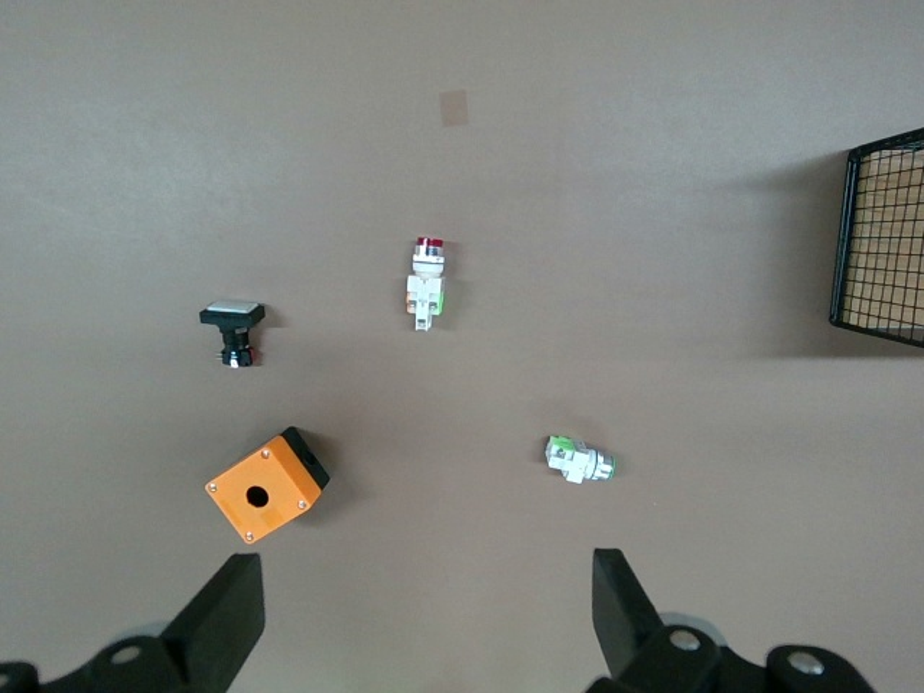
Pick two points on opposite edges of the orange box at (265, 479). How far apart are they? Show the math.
Real size ≈ 7.1 cm
Opposite edges: (248, 455), (291, 518)
Apparent size = √((291 - 248)² + (518 - 455)²) = 76 px
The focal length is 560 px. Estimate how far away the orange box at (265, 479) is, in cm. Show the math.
Distance = focal length × real size / apparent size = 560 × 7.1 / 76 = 52.3 cm
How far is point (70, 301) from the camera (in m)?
0.561
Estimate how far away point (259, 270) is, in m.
0.542
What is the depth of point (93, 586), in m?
0.629
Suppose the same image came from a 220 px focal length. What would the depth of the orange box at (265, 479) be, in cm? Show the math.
Distance = focal length × real size / apparent size = 220 × 7.1 / 76 = 20.6 cm
